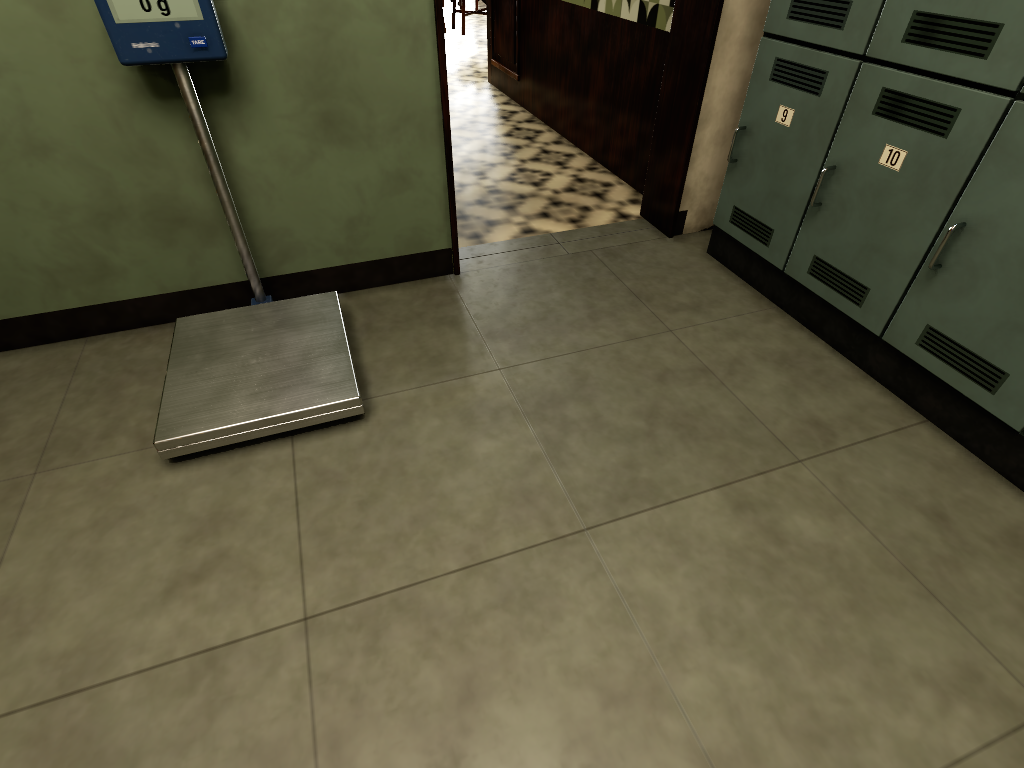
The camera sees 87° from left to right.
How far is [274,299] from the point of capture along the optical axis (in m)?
1.729

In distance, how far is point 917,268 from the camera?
4.213ft

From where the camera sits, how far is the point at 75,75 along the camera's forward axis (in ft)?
4.053

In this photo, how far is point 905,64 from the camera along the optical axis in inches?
47.52

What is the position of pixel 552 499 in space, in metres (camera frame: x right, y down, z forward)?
(0.087, 0.249, 1.168)

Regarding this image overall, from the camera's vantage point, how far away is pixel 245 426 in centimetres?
123.4

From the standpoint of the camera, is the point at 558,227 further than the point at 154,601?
Yes

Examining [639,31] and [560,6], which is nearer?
[639,31]

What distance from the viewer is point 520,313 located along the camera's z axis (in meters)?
1.708

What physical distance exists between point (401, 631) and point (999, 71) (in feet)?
5.075

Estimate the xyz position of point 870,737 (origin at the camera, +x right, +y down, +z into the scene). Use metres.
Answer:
(0.552, 0.544, 0.833)

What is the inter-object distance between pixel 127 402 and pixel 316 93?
939 millimetres

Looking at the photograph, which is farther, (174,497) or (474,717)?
(174,497)

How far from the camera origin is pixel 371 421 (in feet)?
4.410

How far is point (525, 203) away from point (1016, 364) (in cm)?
174.3

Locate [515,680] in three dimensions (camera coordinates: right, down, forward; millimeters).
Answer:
(6, 489, 893)

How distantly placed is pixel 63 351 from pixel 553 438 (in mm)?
1425

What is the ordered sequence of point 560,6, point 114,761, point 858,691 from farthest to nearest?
point 560,6
point 858,691
point 114,761

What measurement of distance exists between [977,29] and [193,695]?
1.879m

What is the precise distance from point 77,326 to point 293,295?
0.598 metres

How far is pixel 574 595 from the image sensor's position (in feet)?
3.295

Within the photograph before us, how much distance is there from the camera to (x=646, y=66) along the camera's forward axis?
2195 millimetres

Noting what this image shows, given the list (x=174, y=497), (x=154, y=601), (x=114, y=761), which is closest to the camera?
(x=114, y=761)
